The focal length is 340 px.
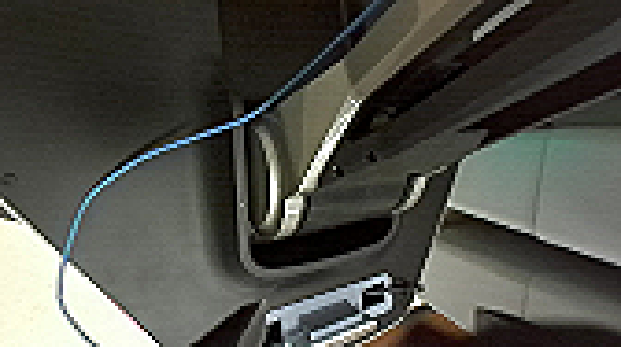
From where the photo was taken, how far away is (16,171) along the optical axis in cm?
26.3

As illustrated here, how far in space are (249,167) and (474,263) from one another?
690 millimetres

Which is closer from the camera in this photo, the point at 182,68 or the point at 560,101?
the point at 560,101

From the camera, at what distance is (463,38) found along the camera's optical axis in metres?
0.130

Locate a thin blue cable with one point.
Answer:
(138,160)

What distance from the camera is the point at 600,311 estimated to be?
0.579 metres

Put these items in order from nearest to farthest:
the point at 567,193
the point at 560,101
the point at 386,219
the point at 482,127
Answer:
the point at 560,101 → the point at 482,127 → the point at 386,219 → the point at 567,193

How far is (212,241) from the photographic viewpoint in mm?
328

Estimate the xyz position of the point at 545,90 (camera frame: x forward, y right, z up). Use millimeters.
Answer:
(189, 133, 47)

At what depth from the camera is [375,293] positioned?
45.1cm

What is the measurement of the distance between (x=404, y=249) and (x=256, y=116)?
0.972 feet

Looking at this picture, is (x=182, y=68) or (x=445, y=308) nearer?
(x=182, y=68)

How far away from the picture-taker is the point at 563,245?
62.3 cm

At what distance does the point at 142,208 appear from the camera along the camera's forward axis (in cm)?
30.2

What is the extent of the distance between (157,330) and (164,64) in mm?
249

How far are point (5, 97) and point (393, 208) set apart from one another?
0.359 meters

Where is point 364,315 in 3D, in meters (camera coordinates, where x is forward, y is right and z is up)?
(0.410, 0.066, -0.175)

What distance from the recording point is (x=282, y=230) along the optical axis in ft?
0.984
